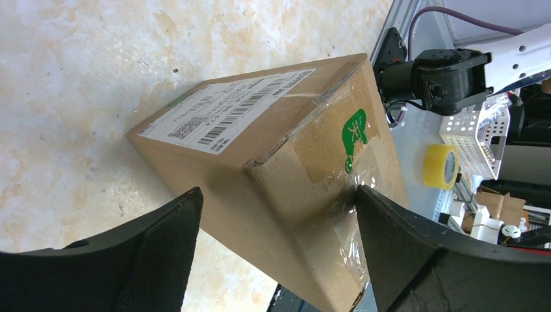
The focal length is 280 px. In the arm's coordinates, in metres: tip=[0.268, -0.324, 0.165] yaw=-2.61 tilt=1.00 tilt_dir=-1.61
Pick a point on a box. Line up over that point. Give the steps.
Box: at (264, 136)
Going straight down, the gripper lands at: (280, 192)
Error right in the picture ≈ -0.023 m
Error up in the picture ≈ 0.030 m
Picture right, in the arm's axes = (cos(yaw), sin(yaw)) = (cos(-2.61), sin(-2.61)) = (-0.862, -0.507)
Picture up, in the arm's axes = (-sin(yaw), cos(yaw)) = (0.507, -0.862)
Move = error right × picture right + error up × picture up = -0.023 × (-0.862, -0.507) + 0.030 × (0.507, -0.862) = (0.035, -0.014) m
Goal = tip + move = (0.268, -0.324) + (0.035, -0.014) = (0.303, -0.338) m
Length of the move = √(0.035² + (-0.014)²) = 0.038 m
Lined up before moving (within 0.02 m)? 0.038 ≥ 0.02, so no
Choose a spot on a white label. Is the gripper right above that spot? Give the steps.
White label: at (209, 118)
Going straight down, the gripper lands at: (280, 192)
Error right in the picture ≈ -0.017 m
Error up in the picture ≈ 0.040 m
Picture right, in the arm's axes = (cos(yaw), sin(yaw)) = (cos(-2.61), sin(-2.61)) = (-0.862, -0.507)
Picture up, in the arm's axes = (-sin(yaw), cos(yaw)) = (0.507, -0.862)
Move = error right × picture right + error up × picture up = -0.017 × (-0.862, -0.507) + 0.040 × (0.507, -0.862) = (0.035, -0.026) m
Goal = tip + move = (0.268, -0.324) + (0.035, -0.026) = (0.303, -0.350) m
Length of the move = √(0.035² + (-0.026)²) = 0.044 m
Lined up (within 0.02 m)? 0.044 ≥ 0.02, so no
